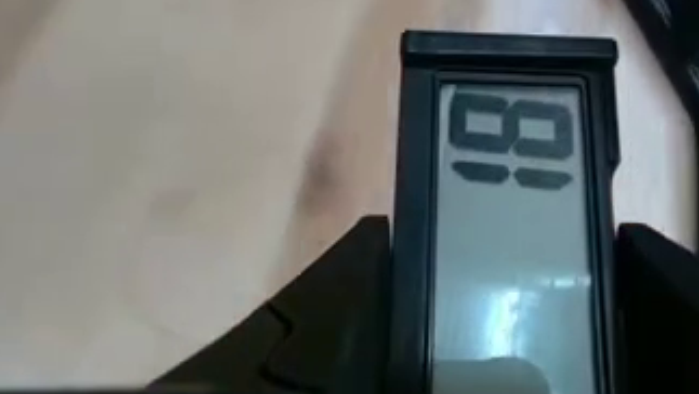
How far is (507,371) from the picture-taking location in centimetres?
9.1

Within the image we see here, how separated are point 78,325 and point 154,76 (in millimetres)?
65

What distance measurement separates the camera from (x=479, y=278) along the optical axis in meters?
0.095

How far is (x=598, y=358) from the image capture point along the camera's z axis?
0.295 feet

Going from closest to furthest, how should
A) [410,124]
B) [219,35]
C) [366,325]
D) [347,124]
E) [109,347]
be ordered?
1. [366,325]
2. [410,124]
3. [109,347]
4. [219,35]
5. [347,124]

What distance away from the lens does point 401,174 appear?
0.333 ft

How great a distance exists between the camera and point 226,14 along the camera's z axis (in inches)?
8.31

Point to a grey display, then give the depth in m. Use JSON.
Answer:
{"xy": [505, 258], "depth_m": 0.096}

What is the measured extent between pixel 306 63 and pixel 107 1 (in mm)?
70

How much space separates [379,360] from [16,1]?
12.9 centimetres

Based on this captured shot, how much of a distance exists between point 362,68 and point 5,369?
0.486 ft

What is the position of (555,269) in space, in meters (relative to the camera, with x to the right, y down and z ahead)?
(0.028, 0.010, 0.094)

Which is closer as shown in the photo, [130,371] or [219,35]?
[130,371]

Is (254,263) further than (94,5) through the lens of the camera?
Yes

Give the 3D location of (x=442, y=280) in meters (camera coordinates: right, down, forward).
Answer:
(0.013, 0.011, 0.095)

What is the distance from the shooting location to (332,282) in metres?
0.084

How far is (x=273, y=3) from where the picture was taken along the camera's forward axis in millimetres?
226

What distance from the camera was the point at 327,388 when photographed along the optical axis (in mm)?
64
